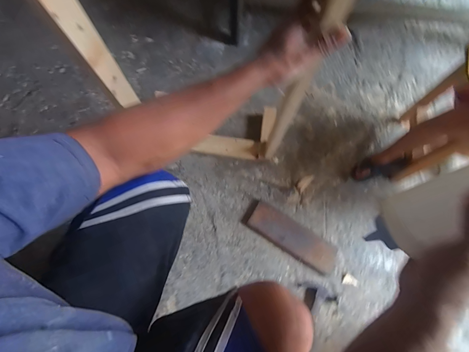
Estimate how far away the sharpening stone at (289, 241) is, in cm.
71.6
